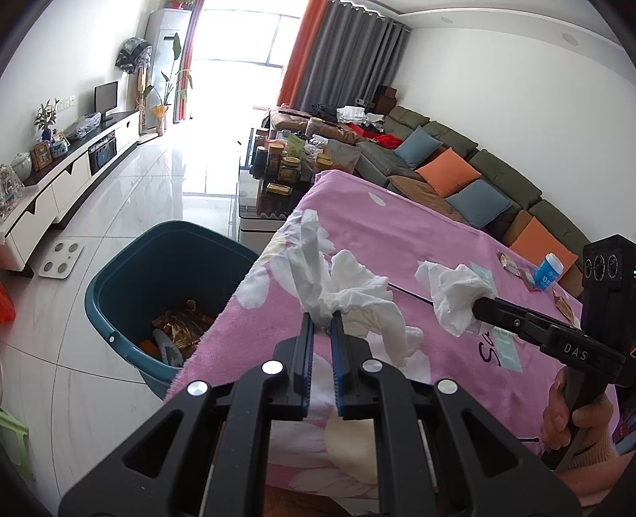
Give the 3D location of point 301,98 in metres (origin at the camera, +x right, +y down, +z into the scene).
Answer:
(-0.284, -2.265, 2.969)

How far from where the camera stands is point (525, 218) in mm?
1205

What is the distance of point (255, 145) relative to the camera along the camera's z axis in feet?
4.065

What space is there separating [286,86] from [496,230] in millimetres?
3144

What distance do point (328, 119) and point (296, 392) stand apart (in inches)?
117.20

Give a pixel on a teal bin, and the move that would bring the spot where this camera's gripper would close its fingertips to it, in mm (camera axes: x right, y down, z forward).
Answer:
[131, 274], offset (-251, -11, 122)

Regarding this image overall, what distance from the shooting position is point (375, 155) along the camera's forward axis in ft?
6.426

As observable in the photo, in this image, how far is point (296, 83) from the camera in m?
2.802

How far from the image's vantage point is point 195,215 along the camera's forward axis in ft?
4.592

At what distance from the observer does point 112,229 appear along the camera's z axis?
3.499 feet

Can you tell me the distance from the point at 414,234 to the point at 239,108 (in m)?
3.901

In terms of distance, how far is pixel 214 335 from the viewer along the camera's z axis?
0.525ft

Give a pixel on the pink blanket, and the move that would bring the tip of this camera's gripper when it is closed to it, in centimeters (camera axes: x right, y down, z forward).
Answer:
(397, 238), offset (10.7, -5.9, 19.8)

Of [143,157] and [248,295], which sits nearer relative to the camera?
[248,295]

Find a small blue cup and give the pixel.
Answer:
(548,274)

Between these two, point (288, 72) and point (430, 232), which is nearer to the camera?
point (430, 232)

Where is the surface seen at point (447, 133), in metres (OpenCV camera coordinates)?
(1.233, -1.196, 1.940)

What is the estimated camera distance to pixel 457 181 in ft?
5.336

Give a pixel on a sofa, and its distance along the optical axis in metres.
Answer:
[506, 177], 1.414 metres

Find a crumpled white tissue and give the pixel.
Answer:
(338,286)

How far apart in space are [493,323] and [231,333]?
197 millimetres
